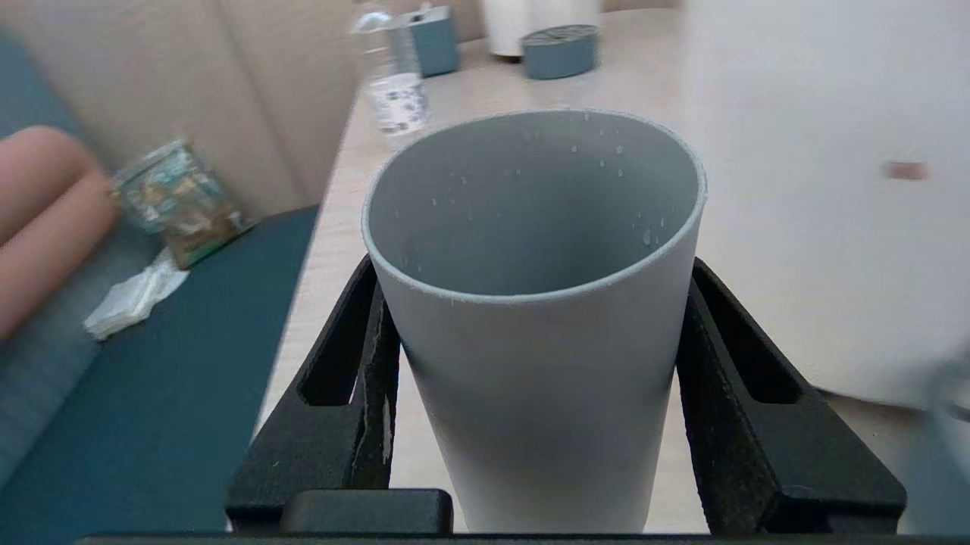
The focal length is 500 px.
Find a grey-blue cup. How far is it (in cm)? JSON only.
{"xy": [533, 209], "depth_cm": 13.4}
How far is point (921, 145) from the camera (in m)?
0.17
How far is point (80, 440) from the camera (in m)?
0.73
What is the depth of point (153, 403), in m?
0.76
